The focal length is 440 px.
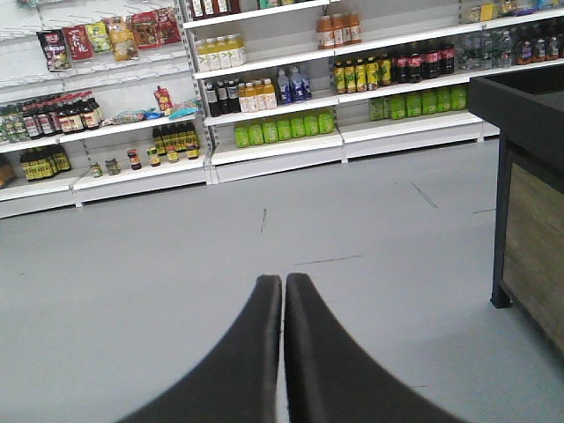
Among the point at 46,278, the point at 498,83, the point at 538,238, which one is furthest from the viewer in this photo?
the point at 46,278

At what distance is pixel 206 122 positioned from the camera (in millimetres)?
2898

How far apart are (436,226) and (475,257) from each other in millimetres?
289

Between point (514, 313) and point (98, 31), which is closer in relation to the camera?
point (514, 313)

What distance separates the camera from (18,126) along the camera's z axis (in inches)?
116.56

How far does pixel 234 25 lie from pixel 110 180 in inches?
52.74

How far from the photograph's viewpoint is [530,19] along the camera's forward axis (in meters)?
2.669

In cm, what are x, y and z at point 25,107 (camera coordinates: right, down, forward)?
(-169.6, -61.0, 294.3)

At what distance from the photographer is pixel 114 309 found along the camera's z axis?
179.4cm

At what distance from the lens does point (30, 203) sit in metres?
2.993

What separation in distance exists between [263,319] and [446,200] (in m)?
2.272

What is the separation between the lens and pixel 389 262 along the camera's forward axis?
1782 mm

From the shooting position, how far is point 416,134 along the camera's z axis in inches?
112.97

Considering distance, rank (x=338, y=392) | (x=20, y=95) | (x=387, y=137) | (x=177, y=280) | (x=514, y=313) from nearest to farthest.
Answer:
(x=338, y=392) < (x=514, y=313) < (x=177, y=280) < (x=387, y=137) < (x=20, y=95)

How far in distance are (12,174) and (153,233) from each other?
1595mm

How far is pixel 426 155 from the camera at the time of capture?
2810 millimetres

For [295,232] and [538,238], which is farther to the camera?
[295,232]

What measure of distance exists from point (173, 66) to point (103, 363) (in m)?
2.170

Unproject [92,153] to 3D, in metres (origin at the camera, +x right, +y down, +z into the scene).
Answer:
(-1.396, -0.331, 3.279)

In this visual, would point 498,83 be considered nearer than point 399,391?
No

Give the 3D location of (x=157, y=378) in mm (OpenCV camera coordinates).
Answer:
(-391, 576, 1402)

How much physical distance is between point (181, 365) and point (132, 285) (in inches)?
24.61

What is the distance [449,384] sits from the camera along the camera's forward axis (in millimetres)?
1203
